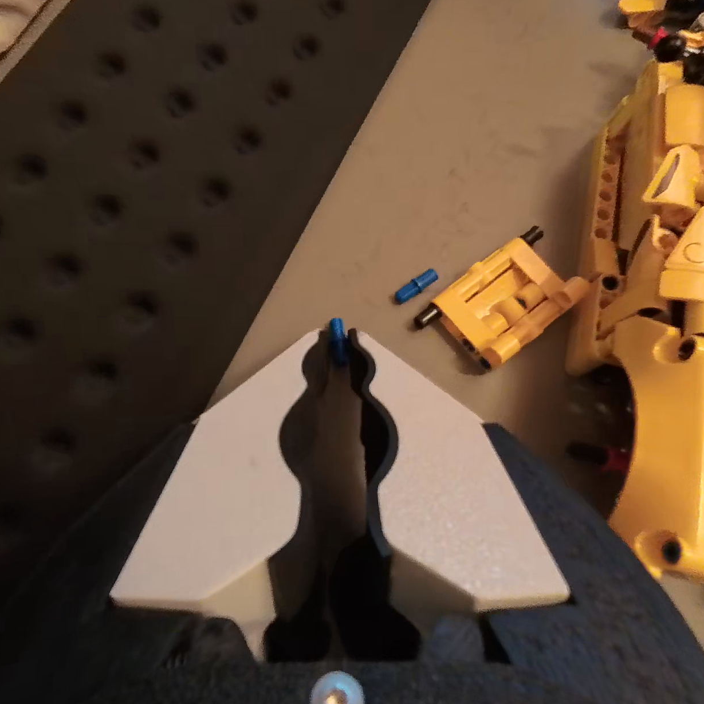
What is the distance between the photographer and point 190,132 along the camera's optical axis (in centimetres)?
14.9

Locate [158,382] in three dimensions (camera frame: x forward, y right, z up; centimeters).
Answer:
(13.0, -5.5, -0.9)

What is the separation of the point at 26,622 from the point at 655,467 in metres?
0.123

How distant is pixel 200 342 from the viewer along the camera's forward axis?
0.137 meters

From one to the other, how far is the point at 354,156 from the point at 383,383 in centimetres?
10.7

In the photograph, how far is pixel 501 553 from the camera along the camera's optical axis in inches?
2.67

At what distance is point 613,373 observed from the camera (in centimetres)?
15.4

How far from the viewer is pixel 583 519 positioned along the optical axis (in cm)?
7.3

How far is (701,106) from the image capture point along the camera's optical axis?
0.471ft

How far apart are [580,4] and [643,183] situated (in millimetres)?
118

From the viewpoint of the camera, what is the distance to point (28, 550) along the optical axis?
112mm

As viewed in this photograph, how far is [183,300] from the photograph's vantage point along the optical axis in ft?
0.446

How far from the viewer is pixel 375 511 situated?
0.246 feet

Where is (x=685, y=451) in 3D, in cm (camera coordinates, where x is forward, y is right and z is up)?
(10.4, 7.5, -2.3)

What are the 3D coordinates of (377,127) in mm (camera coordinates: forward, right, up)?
(184, 9, 84)
